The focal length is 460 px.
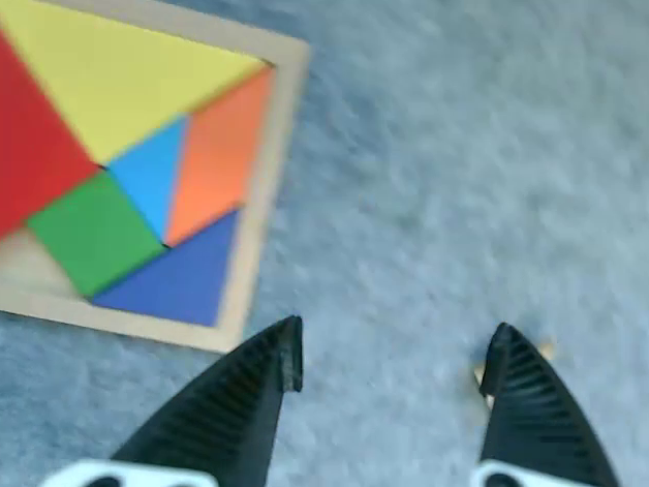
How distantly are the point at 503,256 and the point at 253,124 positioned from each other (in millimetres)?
112

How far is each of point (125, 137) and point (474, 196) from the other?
0.132 meters

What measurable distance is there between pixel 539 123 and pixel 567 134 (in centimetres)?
1.2

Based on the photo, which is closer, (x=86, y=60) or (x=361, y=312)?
(x=86, y=60)

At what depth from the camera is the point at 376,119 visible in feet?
0.582

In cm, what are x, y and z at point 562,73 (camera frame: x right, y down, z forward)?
(9.2, -6.5, 17.7)

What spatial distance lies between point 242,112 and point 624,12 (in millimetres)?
150

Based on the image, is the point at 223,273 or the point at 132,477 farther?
the point at 223,273

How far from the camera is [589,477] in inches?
2.96

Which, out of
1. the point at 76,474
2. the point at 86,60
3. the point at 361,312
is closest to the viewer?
the point at 76,474

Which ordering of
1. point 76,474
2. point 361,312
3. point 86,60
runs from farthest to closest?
point 361,312 → point 86,60 → point 76,474

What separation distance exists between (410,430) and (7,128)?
195mm

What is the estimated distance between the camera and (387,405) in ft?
0.657

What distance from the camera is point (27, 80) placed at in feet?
0.532

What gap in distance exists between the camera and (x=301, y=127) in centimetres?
17.7

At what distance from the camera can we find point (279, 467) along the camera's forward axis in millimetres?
203

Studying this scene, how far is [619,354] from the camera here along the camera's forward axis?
0.199 meters

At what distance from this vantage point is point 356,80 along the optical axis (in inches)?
6.87

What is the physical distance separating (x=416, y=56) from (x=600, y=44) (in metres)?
0.072

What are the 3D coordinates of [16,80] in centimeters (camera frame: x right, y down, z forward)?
(-10.5, -5.6, 16.2)

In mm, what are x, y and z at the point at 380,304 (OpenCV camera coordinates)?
(23, 25, 191)

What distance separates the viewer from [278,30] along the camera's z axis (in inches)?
6.72
